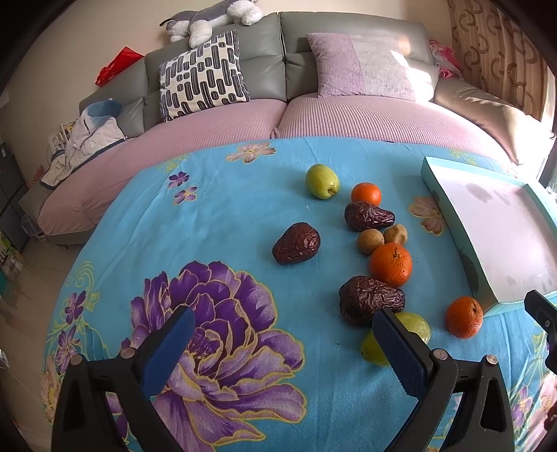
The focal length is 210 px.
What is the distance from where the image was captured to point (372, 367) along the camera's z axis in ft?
0.418

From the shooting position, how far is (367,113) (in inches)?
17.01

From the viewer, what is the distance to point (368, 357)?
12.1 centimetres

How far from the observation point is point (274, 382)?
0.431 ft

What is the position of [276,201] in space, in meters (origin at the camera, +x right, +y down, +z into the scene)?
(-0.007, -0.054, 0.260)

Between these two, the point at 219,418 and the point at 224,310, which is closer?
the point at 219,418

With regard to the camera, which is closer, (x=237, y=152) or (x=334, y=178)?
(x=334, y=178)

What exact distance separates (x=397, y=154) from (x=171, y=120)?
2.715ft

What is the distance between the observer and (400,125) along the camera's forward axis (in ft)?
1.298

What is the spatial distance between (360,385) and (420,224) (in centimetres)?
18.4

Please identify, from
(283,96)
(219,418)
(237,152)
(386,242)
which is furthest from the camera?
(283,96)

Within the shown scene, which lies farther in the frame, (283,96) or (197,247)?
(283,96)

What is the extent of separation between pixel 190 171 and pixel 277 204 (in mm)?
195

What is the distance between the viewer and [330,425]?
104 mm

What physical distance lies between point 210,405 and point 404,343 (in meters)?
0.138

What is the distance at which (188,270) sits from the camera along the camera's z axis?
0.204 metres

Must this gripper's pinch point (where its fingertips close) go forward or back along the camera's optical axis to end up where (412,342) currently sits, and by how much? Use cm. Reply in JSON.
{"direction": "back", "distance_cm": 5.9}

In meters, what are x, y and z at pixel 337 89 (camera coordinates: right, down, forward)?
(0.192, -0.540, 0.581)

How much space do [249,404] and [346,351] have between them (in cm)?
8.1

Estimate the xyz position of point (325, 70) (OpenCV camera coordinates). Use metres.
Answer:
(0.158, -0.637, 0.571)

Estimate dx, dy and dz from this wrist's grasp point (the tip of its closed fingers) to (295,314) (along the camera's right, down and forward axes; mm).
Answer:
(10, 20, 33)

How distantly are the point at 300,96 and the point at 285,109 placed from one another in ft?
0.352

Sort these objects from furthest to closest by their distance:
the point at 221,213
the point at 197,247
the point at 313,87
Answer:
the point at 313,87 → the point at 221,213 → the point at 197,247

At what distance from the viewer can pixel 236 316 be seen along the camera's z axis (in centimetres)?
16.7

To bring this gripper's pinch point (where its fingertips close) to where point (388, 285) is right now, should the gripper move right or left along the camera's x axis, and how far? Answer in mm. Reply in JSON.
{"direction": "right", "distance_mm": 83}

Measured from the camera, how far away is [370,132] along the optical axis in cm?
39.7

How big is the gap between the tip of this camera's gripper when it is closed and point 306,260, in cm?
6.9
